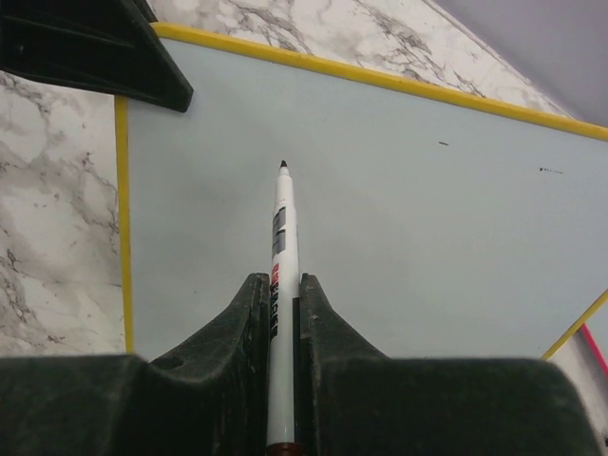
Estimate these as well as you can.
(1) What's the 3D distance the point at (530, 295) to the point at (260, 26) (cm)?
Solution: Just about 43.4cm.
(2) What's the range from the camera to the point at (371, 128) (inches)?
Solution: Looks like 9.2in.
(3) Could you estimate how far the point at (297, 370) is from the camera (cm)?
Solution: The camera is 10.7cm from the point at (297, 370).
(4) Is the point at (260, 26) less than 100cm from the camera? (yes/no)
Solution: Yes.
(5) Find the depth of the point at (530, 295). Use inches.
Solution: It's about 12.0in away.
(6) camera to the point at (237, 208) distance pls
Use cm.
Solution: Approximately 26.0cm.
